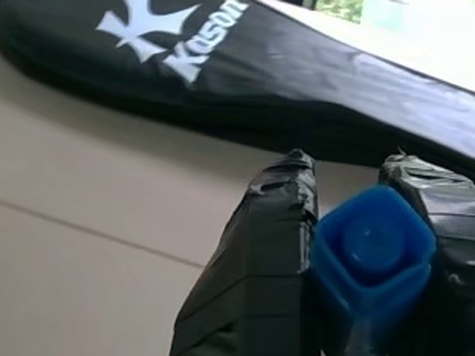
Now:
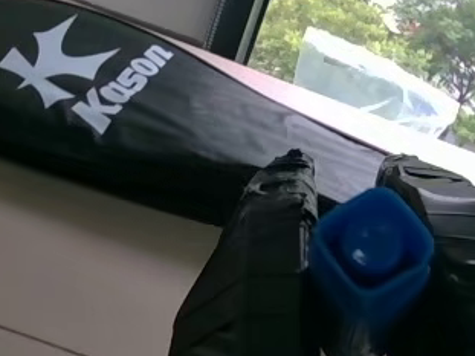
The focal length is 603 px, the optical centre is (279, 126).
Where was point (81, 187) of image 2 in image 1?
[177, 129]
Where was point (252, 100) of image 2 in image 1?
[322, 43]
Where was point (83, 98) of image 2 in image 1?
[172, 51]
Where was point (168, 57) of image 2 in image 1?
[243, 8]
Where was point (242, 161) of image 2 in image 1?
[317, 98]
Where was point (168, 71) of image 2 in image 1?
[244, 21]
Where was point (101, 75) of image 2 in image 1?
[186, 30]
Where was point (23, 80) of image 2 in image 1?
[120, 39]
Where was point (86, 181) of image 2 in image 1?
[180, 123]
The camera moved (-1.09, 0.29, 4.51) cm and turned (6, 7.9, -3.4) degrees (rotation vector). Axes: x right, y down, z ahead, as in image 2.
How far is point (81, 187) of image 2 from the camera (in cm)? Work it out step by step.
Match in image 1: (177, 129)
Lens distortion: small
Corrected for the turn = (177, 129) rotated by (-6, -7.9, 3.4) degrees = (86, 185)
Shift in x = 86 - 81 = 5 px, too small to triangulate
Depth ~ 39.1 cm
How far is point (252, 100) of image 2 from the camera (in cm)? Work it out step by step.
Match in image 1: (322, 43)
Lens distortion: small
Corrected for the turn = (322, 43) rotated by (-6, -7.9, 3.4) degrees = (242, 107)
Shift in x = 242 - 252 = -10 px
Pixels from centre = 242 - 279 = -37 px
Depth = (focal length * move right - pixels from centre * move ahead) / shift = (603 * (-1.09) - (-37) * 4.51) / (-10) = (-657.27 - (-166.87)) / (-10) = -490.4 / (-10) = 49.0 cm
